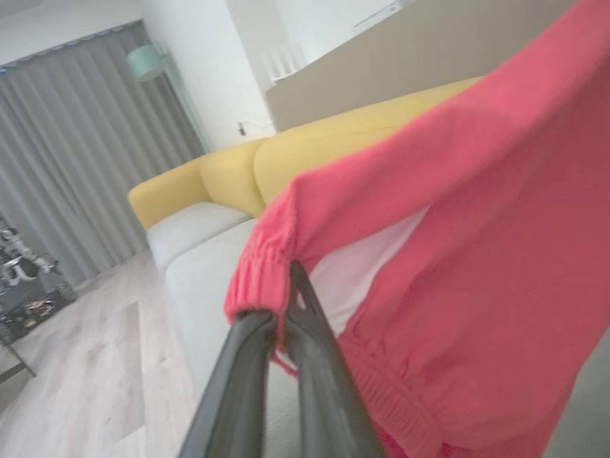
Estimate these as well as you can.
Looking at the point at [106, 439] and the point at [82, 189], the camera sits closer to the point at [106, 439].
With the point at [244, 232] set to zero depth, the point at [72, 303] sits at 1.1 meters.
The z-distance from the camera to the point at [234, 190] is 1.9 meters.
The distance separating the point at [234, 190] and the point at [90, 27] is roughly 2.4 meters.
The distance from the point at [244, 232] to the point at [134, 120] is 2.5 meters.
